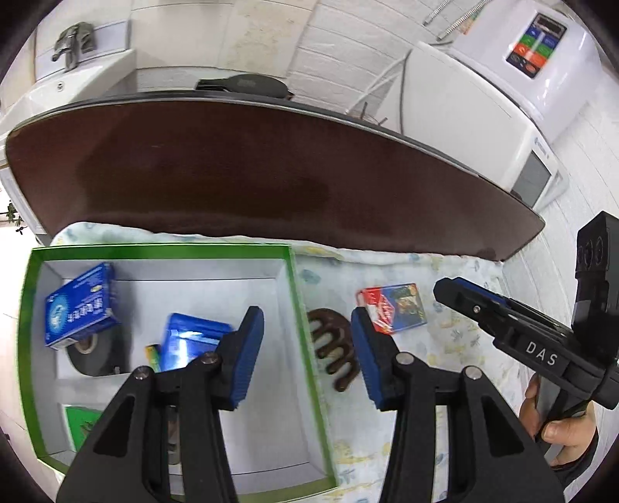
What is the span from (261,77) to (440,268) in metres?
0.52

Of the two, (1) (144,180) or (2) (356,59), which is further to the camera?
(2) (356,59)

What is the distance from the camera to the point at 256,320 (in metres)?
0.11

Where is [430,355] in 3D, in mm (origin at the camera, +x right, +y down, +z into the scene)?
(168, 143, 283)

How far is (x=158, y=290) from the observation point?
0.720ft

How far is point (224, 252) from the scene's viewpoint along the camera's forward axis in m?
0.21

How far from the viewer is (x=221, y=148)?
0.16 m

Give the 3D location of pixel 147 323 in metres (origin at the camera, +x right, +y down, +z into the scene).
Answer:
(-0.171, 0.073, 0.199)

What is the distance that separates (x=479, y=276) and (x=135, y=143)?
544 mm

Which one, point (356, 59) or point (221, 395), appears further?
point (356, 59)

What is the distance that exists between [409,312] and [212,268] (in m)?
0.24

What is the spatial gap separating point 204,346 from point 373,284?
0.23m

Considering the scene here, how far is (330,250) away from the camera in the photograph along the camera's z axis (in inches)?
11.16

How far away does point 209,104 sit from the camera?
129 mm

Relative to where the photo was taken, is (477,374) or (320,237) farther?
(320,237)

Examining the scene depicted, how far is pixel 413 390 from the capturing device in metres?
0.06

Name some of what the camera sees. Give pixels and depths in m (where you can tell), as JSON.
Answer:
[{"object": "blue case", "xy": [194, 341], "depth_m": 0.160}, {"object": "blue medicine carton", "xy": [79, 306]}, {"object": "patterned cloth", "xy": [457, 348], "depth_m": 0.303}, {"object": "green packet", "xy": [83, 422]}, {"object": "dark brown table", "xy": [252, 174], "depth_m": 0.192}, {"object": "battery", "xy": [153, 354], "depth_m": 0.164}]

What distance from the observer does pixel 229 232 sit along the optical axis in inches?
10.13
